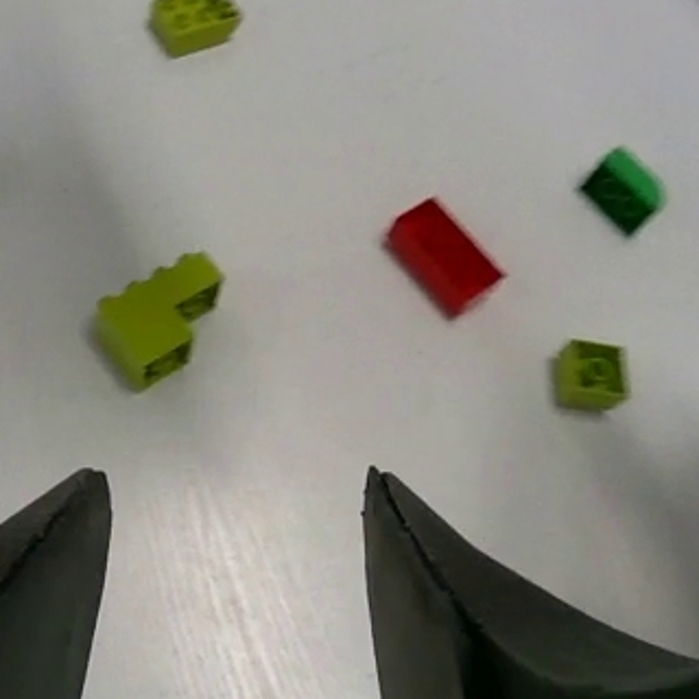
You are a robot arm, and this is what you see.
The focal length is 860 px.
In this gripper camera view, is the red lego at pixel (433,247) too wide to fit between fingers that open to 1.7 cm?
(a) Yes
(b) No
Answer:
a
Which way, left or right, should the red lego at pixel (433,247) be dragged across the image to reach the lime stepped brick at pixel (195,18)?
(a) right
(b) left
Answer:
b
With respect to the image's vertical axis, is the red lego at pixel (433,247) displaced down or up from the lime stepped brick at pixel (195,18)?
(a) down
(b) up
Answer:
a
